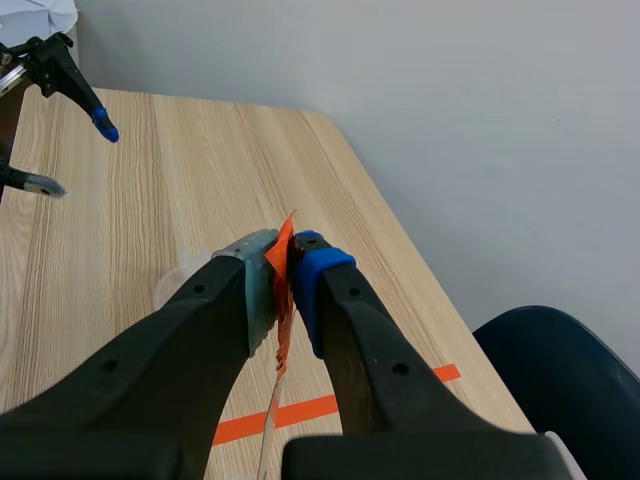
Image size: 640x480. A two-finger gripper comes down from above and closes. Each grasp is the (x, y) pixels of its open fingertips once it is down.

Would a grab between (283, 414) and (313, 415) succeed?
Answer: No

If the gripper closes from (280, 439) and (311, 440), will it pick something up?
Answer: No

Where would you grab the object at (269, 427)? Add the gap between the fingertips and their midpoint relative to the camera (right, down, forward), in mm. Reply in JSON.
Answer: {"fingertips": [[255, 412], [285, 417]], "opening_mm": 32, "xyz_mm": [-59, 188, 412]}

